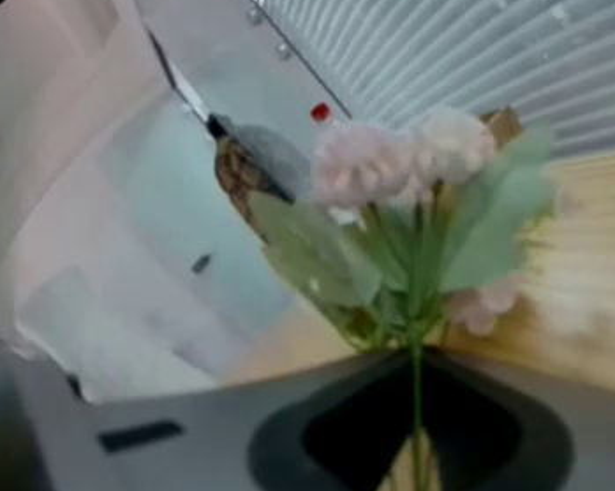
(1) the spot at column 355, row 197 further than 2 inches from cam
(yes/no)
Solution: Yes
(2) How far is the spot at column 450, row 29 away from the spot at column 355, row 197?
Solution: 11.0 inches
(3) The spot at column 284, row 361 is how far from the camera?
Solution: 14.4 inches
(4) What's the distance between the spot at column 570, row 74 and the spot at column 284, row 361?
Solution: 19.0 inches
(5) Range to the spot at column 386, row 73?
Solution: 13.8 inches
